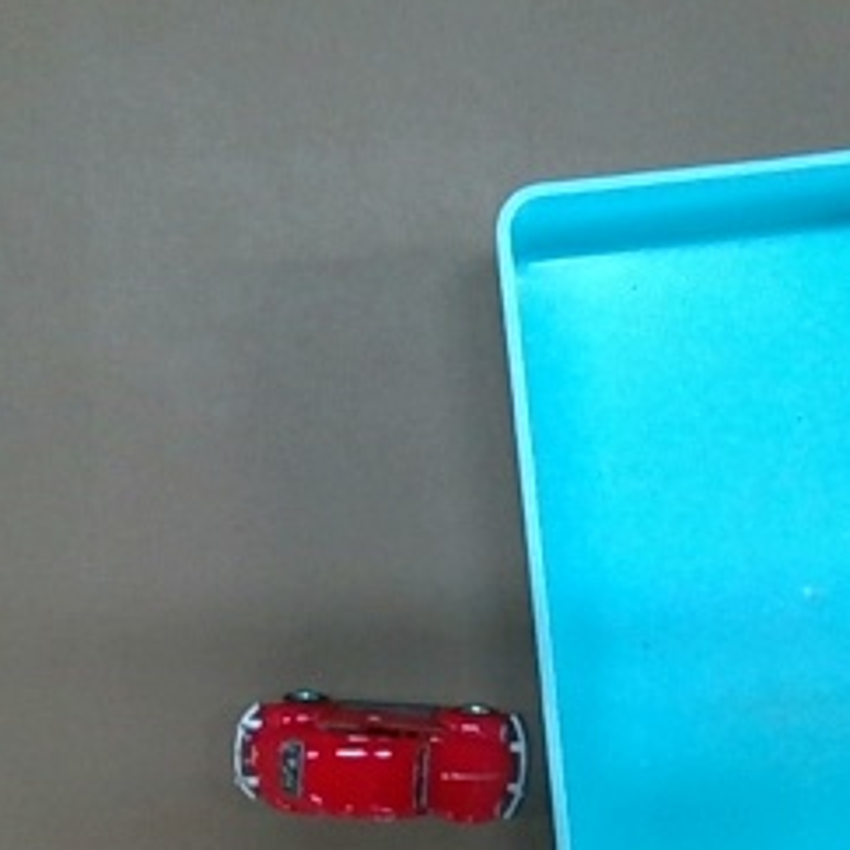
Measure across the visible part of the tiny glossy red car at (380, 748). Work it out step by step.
True span ~ 4.6 cm
Endpoints: (376, 820), (384, 705)
Span in pixels = sqrt((384 - 376)**2 + (820 - 705)**2) = 115 px
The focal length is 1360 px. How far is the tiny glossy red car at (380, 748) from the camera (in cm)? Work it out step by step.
Depth = focal length * true span / span in pixels = 1360 * 4.6 / 115 = 54.4 cm
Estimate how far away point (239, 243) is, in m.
0.525
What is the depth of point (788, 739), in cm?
55.6
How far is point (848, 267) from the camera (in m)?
0.524
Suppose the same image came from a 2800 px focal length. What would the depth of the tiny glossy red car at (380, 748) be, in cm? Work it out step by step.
Depth = focal length * true span / span in pixels = 2800 * 4.6 / 115 = 112.0 cm
